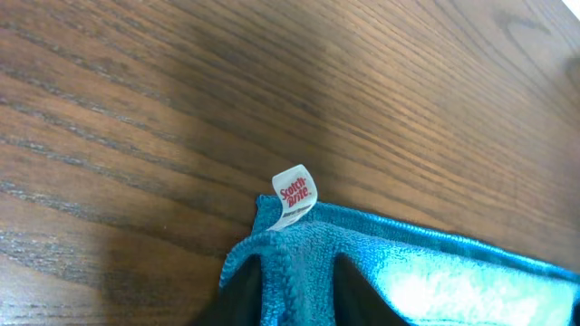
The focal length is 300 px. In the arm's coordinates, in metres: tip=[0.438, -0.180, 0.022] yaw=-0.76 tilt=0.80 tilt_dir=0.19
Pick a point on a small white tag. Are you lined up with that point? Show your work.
Small white tag: at (294, 196)
Spot straight below the gripper: (289, 267)
Offset right in the picture ≈ 0.016 m
Offset up in the picture ≈ 0.024 m
Picture right, in the arm's axes = (cos(yaw), sin(yaw)) = (cos(-0.76), sin(-0.76)) = (0.725, -0.689)
Picture up, in the arm's axes = (-sin(yaw), cos(yaw)) = (0.689, 0.725)
Move = offset right * picture right + offset up * picture up = 0.016 * (0.725, -0.689) + 0.024 * (0.689, 0.725) = (0.028, 0.006) m
Target = tip + move = (0.438, -0.180) + (0.028, 0.006) = (0.466, -0.174) m
Length of the move = sqrt(0.028^2 + 0.006^2) = 0.029 m
Lined up (within 0.02 m)? 0.029 >= 0.02, so no
